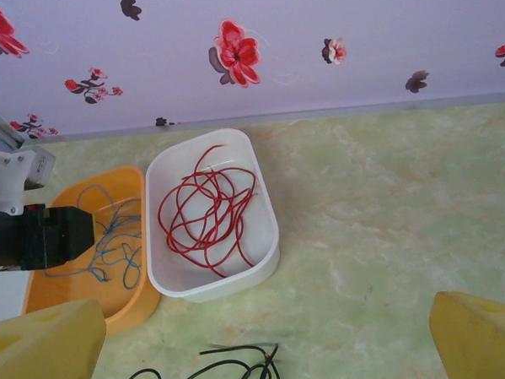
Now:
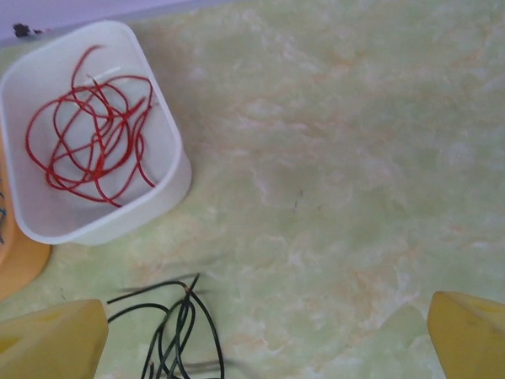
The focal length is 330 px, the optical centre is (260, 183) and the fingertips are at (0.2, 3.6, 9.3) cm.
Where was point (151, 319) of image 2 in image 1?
[232, 376]
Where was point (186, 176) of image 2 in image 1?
[276, 259]
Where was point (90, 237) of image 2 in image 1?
[195, 296]
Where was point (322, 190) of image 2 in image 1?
[390, 289]
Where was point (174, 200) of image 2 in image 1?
[264, 277]
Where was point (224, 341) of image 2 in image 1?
out of view
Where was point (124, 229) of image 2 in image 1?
[221, 294]
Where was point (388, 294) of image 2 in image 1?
out of view
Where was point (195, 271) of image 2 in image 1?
[272, 341]
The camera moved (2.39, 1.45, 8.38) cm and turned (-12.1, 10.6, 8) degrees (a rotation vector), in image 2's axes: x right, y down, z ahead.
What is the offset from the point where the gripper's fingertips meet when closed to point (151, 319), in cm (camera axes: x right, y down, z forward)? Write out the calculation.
Same point in image 1: (232, 376)
Lens distortion: small
Corrected for the turn = (232, 376) rotated by (12.1, -10.6, -8) degrees = (196, 301)
Parallax in x = 196 - 151 = 45 px
Pixels from centre = 196 - 260 = -64 px
Depth = (focal length * move right - pixels from centre * move ahead) / parallax = (330 * 2.39 - (-64) * 8.38) / 45 = (788.7 - (-536.32)) / 45 = 1325.02 / 45 = 29.4 cm
Right of the camera ≈ -9.8 cm
Down from the camera ≈ 12.2 cm
From the fingertips = (right, down, depth) - fingertips = (-9.8, 12.2, 29.4) - (0.2, 3.6, 9.3) = (-10.0, 8.6, 20.1) cm
Between the fingers? no
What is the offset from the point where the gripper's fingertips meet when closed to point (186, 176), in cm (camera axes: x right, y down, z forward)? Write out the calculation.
Same point in image 1: (276, 259)
Lens distortion: small
Corrected for the turn = (276, 259) rotated by (12.1, -10.6, -8) degrees = (220, 190)
Parallax in x = 220 - 186 = 34 px
Pixels from centre = 220 - 260 = -40 px
Depth = (focal length * move right - pixels from centre * move ahead) / parallax = (330 * 2.39 - (-40) * 8.38) / 34 = (788.7 - (-335.2)) / 34 = 1123.9 / 34 = 33.1 cm
Right of the camera = (x - centre x) * depth / focal length = (186 - 260) * 33.1 / 330 = -7.4 cm
Down from the camera = (y - centre y) * depth / focal length = (176 - 183) * 33.1 / 330 = -0.7 cm
From the fingertips = (right, down, depth) - fingertips = (-7.4, -0.7, 33.1) - (0.2, 3.6, 9.3) = (-7.6, -4.3, 23.8) cm
Between the fingers? no
